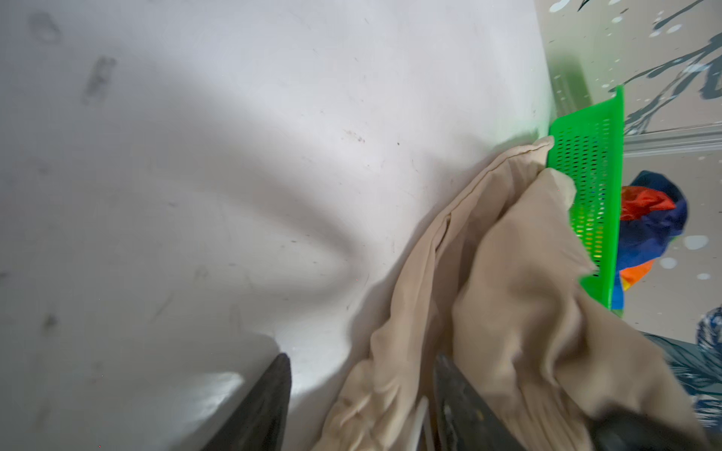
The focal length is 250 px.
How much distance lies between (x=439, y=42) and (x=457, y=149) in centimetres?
6.9

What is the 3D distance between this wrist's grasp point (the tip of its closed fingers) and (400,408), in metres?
0.043

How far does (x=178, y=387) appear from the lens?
0.073 meters

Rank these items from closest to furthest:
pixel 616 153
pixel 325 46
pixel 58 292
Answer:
pixel 58 292
pixel 325 46
pixel 616 153

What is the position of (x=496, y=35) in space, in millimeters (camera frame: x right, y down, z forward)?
(136, -171, 250)

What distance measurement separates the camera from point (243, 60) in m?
0.080

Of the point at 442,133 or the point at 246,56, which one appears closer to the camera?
the point at 246,56

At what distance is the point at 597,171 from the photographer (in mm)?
417

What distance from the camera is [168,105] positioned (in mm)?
68

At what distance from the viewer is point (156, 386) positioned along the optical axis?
70 mm

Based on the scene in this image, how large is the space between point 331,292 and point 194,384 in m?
0.055

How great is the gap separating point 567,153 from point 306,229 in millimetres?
547

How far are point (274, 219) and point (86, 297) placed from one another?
4.9 centimetres

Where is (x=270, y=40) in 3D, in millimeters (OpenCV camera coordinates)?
(-30, -57, 86)

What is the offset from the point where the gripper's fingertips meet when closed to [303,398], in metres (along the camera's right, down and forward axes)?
(-0.022, 0.019, 0.011)

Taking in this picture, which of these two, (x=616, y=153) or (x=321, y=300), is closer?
(x=321, y=300)

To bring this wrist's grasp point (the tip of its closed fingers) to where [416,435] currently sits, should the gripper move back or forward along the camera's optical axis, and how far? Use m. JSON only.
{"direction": "forward", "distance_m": 0.030}

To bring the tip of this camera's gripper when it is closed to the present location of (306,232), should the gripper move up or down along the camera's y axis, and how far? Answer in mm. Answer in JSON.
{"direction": "up", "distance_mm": 46}

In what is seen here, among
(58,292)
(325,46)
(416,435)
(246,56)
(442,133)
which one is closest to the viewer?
(58,292)

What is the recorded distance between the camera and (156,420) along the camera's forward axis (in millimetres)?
70

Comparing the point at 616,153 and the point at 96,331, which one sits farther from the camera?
the point at 616,153

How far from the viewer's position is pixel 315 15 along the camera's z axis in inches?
3.86

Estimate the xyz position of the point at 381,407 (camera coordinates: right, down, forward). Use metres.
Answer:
(0.010, 0.079, 0.115)

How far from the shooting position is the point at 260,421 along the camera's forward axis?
6.9cm

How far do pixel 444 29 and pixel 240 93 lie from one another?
0.514 feet

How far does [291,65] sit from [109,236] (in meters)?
0.073

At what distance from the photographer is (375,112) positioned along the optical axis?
12.5 cm
